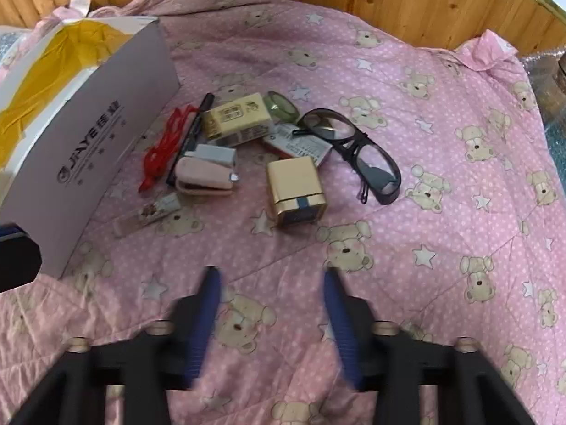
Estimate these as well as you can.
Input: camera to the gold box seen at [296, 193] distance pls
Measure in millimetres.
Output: 251 mm
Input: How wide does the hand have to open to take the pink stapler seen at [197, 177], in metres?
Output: 0.04 m
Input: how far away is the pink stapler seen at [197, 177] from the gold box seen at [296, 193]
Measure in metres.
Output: 0.10 m
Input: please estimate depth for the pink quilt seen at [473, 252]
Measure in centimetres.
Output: 26 cm
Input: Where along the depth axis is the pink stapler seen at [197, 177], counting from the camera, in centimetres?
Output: 27 cm
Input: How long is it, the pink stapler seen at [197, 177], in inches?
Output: 2 in
